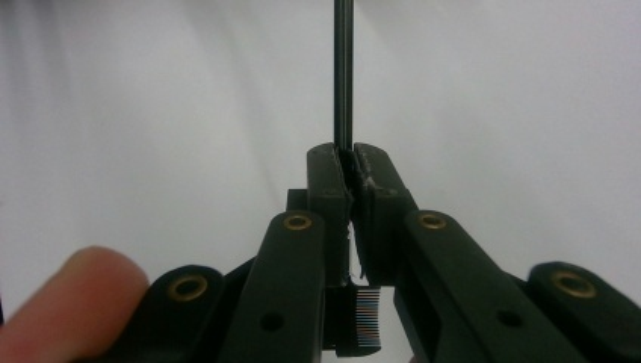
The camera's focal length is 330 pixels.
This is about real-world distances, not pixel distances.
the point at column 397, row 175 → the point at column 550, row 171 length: 6 inches
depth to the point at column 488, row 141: 8 inches
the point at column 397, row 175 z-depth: 4 inches
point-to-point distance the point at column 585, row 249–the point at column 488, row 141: 3 inches
